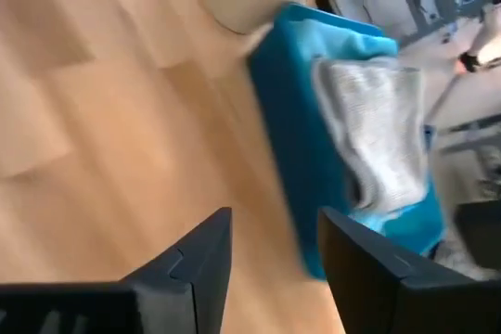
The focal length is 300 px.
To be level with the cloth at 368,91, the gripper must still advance 7.2 inches.
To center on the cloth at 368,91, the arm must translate right.
